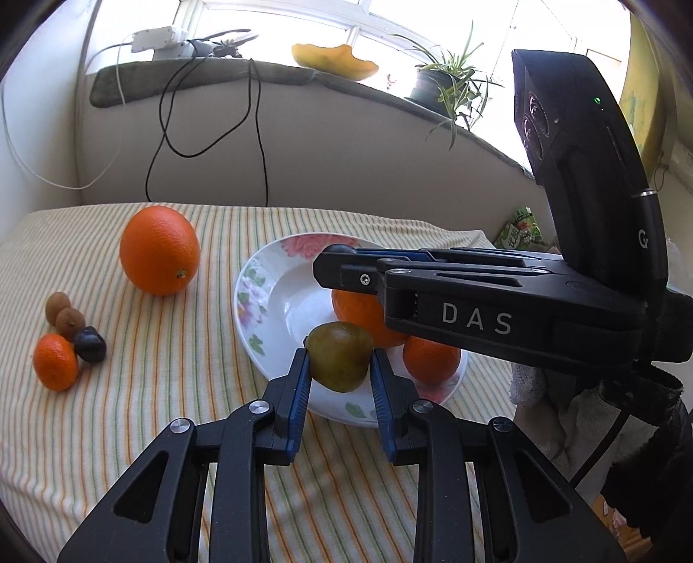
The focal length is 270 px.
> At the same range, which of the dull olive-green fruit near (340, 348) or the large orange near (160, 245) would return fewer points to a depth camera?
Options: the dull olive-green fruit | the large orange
the dull olive-green fruit
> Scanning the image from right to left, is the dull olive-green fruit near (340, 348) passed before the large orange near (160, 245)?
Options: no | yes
yes
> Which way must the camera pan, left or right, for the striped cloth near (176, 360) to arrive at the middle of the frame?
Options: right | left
left
